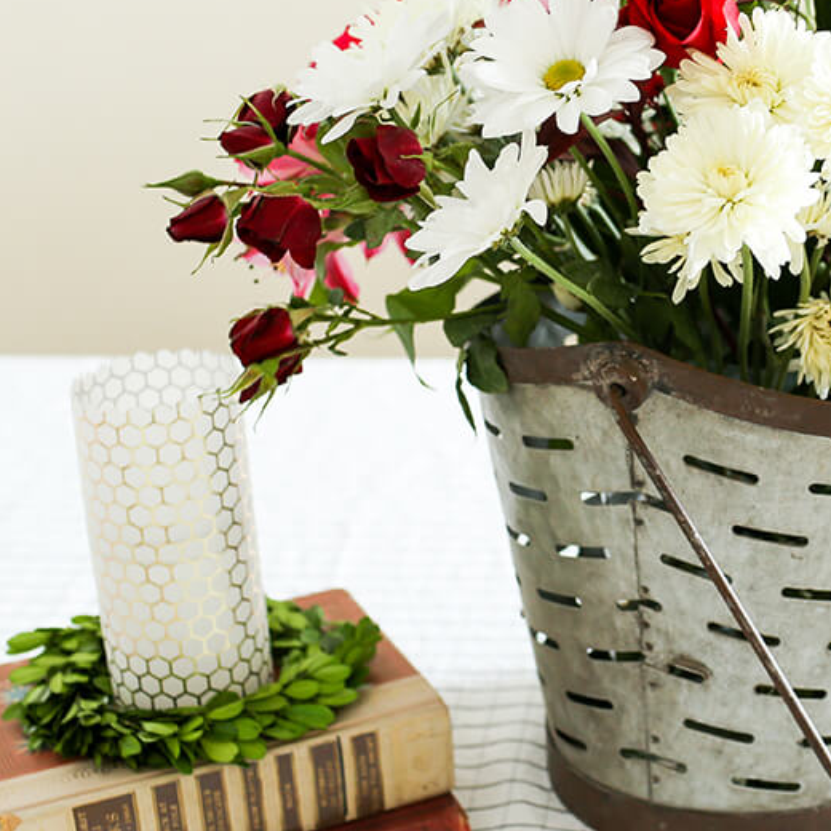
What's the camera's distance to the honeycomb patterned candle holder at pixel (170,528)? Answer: 96.1 centimetres
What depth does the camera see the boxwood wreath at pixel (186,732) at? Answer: 96.3 centimetres
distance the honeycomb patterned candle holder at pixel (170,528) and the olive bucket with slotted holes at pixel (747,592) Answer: 23.1 centimetres
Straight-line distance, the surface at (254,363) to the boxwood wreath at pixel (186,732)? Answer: 15.8 centimetres
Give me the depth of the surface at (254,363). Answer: 92.0 centimetres
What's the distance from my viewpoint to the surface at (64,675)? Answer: 98.6 centimetres
